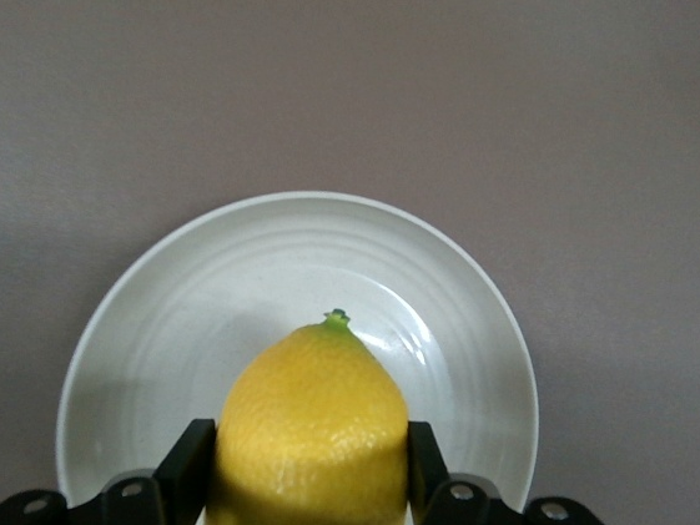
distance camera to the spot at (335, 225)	0.210 m
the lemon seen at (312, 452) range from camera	0.129 m
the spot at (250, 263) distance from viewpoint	0.208 m
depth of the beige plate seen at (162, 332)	0.200 m
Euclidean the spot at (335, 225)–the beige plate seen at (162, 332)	0.086 m
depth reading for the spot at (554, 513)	0.104 m
